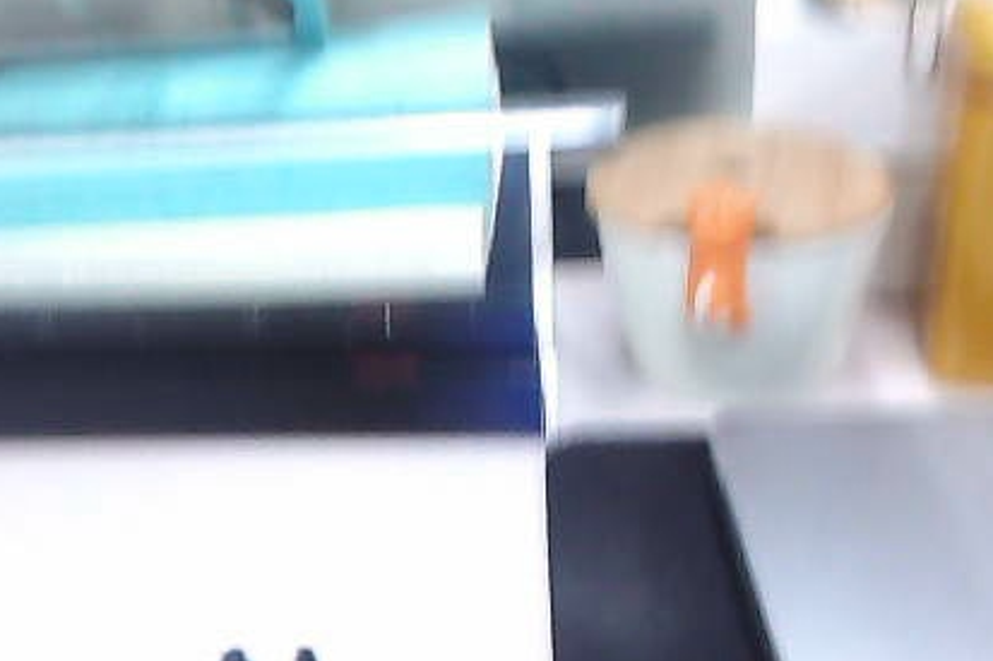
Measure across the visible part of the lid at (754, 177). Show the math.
Actual size ~ 10.3 cm
Edge pixels: (593, 166), (890, 187)
Size in the image = sqrt((890 - 593)**2 + (187 - 166)**2) = 298 px
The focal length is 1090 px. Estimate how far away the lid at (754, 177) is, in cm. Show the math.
Depth = focal length * actual size / size in the image = 1090 * 10.3 / 298 = 37.7 cm
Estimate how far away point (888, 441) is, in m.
0.340
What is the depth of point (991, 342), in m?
0.389
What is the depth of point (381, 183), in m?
0.410
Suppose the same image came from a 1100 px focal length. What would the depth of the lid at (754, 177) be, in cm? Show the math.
Depth = focal length * actual size / size in the image = 1100 * 10.3 / 298 = 38.0 cm
